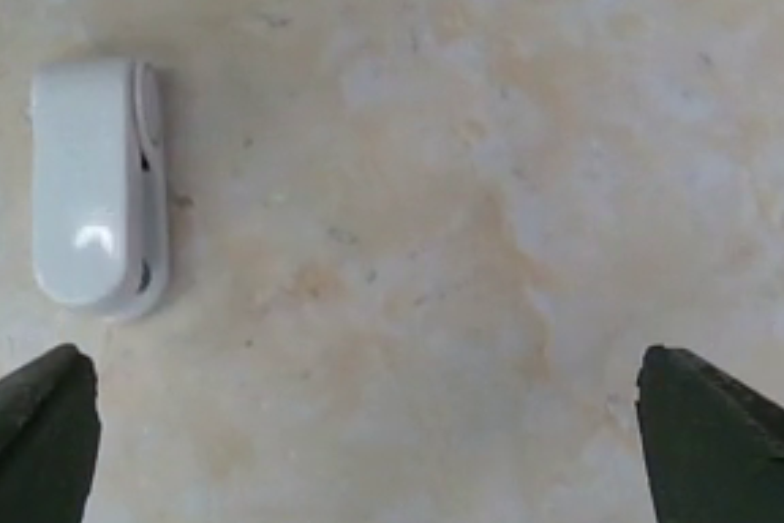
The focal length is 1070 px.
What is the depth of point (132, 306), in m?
0.266
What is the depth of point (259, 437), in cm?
27.4
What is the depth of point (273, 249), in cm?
27.9
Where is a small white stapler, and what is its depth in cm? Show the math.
Position in the image: (96, 107)
Edges: (100, 61), (100, 311)
Span in pixels = 311 - 61 = 250 px
Real span ≈ 6.0 cm
Distance = focal length * real span / span in pixels = 1070 * 6.0 / 250 = 25.7 cm
